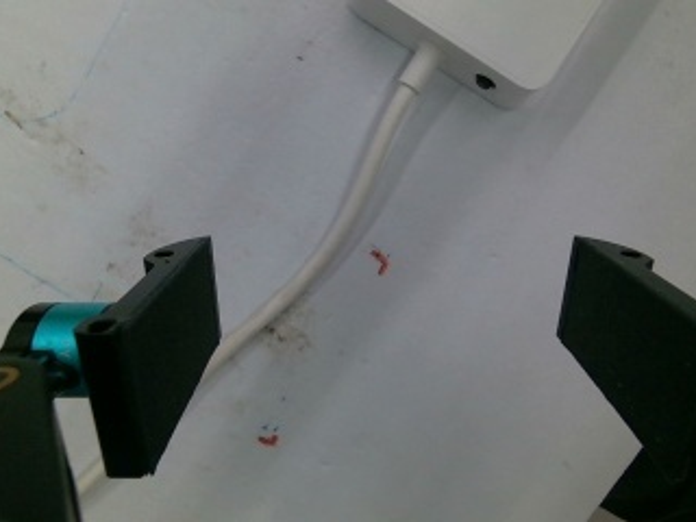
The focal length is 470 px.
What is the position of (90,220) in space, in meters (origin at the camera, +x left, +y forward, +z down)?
(0.115, 0.210, -0.018)

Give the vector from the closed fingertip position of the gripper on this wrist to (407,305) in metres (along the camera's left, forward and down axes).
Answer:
(-0.017, 0.096, 0.012)

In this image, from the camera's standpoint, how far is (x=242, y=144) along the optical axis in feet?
0.672

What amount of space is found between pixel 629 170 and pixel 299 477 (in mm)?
200

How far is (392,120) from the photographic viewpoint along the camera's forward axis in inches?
7.39

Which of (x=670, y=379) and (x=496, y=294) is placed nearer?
(x=670, y=379)

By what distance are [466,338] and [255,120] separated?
5.22 inches

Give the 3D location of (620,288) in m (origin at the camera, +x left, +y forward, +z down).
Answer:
(-0.052, 0.090, 0.005)

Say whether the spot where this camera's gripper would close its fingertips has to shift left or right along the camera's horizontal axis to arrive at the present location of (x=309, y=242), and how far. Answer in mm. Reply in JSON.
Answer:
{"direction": "left", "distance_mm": 26}

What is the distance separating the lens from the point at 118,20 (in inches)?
7.95

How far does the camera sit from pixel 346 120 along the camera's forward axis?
0.202m

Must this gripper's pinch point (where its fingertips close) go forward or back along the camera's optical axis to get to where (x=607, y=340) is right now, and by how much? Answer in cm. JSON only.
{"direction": "back", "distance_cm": 1.9}

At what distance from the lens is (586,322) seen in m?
0.104

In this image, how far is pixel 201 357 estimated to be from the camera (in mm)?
99

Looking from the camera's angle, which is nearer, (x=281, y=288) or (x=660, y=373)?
(x=660, y=373)

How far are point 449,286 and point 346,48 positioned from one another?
111 mm

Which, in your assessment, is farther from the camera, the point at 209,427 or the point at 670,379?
the point at 209,427

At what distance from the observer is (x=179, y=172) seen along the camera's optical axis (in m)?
0.207

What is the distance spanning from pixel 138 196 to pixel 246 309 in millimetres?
69

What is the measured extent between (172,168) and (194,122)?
2.2cm

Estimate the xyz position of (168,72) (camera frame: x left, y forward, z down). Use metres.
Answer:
(0.078, 0.203, -0.081)

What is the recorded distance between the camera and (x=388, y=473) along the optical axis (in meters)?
0.217

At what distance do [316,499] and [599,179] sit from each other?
0.628 ft

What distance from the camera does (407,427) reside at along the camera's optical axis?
0.704 ft

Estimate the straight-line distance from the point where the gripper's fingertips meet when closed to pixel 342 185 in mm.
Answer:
101
